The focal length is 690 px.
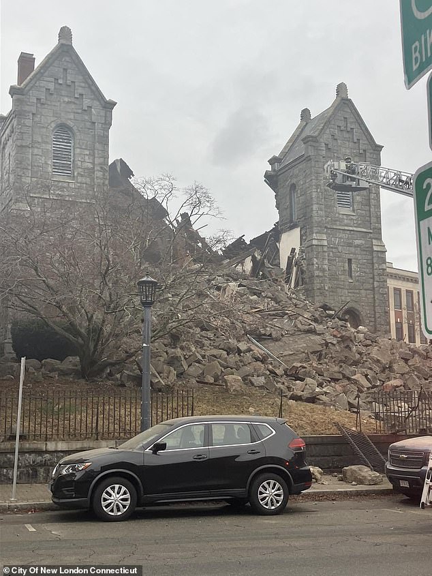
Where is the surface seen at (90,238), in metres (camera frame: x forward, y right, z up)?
(22.20, -4.03, 1.60)

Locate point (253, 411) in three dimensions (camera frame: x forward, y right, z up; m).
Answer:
(20.36, 1.12, -3.65)

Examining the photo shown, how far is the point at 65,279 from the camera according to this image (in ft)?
68.2

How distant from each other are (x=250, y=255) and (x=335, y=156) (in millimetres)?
9146

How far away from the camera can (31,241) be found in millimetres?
21141

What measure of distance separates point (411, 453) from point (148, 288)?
652cm

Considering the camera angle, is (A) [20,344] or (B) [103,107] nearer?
(A) [20,344]

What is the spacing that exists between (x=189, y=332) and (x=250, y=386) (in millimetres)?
4331

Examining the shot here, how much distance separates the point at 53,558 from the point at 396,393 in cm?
1757

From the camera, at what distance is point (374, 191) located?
1923 inches

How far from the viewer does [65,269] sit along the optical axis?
69.4ft

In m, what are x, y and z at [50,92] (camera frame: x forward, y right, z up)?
(40.38, -9.73, 11.47)

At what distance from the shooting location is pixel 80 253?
2184 centimetres

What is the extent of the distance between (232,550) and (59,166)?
112 ft

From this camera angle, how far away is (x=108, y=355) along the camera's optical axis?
22.4 metres

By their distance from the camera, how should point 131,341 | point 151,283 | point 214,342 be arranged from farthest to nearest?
point 214,342 > point 131,341 > point 151,283

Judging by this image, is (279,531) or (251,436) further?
(251,436)

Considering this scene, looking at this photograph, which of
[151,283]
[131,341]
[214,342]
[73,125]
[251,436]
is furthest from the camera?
[73,125]

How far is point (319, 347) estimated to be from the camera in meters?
32.2

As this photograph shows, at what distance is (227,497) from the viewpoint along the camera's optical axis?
38.0 feet

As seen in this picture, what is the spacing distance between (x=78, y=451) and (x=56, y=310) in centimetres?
806

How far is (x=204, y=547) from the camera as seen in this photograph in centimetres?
880

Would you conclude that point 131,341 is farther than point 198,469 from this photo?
Yes
